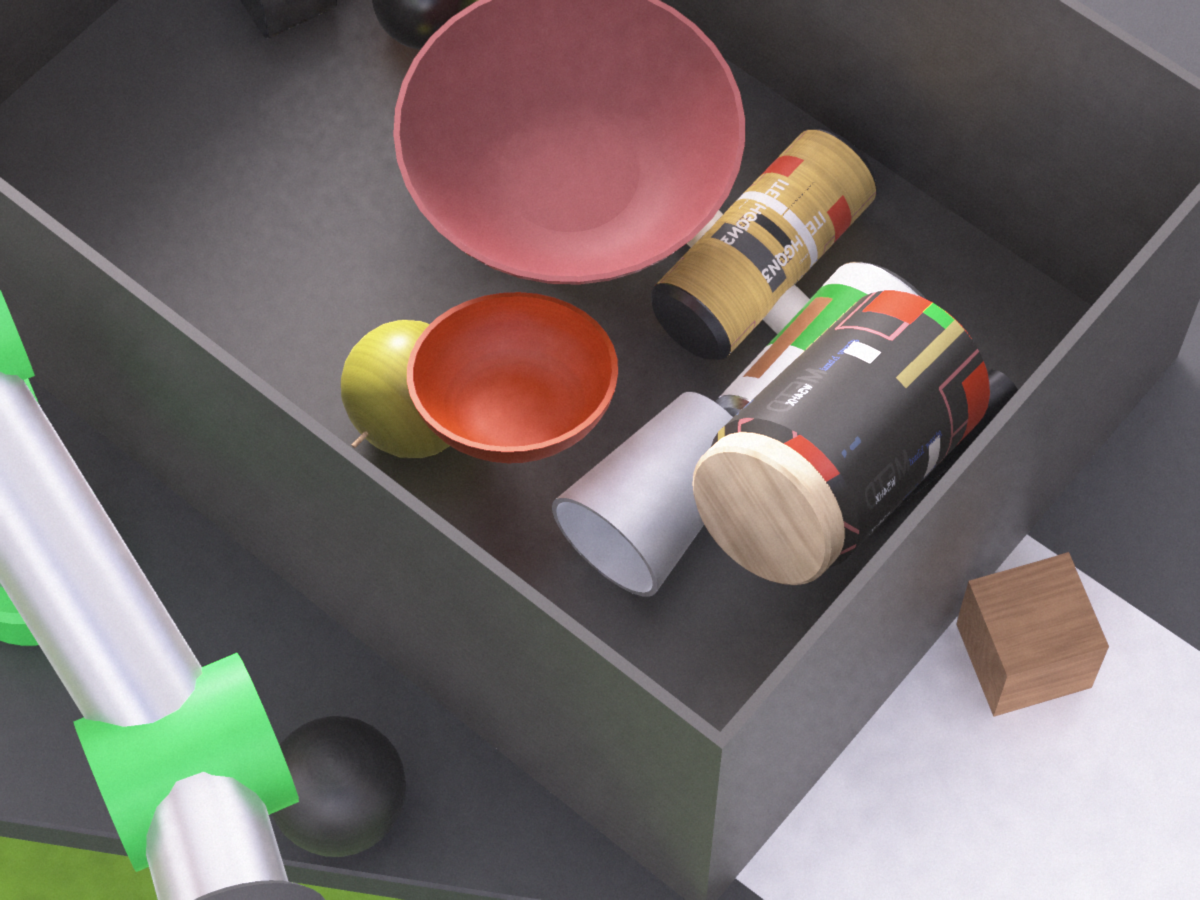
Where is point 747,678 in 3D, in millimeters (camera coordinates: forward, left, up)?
(1347, -74, -114)

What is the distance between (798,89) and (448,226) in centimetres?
25.6

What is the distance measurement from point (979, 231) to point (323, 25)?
0.388 metres

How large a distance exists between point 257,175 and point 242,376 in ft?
1.082

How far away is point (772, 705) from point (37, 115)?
0.613m

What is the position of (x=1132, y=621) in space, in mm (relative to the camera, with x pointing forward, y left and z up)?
(1364, -269, -87)

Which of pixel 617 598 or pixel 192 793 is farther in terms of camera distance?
pixel 617 598

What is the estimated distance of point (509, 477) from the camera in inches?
55.08

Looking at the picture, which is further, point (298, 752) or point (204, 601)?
point (204, 601)

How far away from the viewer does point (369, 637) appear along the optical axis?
1345mm

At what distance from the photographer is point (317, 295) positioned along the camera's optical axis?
145.0cm

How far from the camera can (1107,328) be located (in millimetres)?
1226

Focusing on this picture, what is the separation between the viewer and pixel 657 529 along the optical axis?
1.320 metres

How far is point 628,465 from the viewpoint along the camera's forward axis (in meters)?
1.332

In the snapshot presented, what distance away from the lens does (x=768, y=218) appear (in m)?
1.409

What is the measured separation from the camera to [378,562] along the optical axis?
4.068ft

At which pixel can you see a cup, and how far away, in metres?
[643,497], 1.321 metres
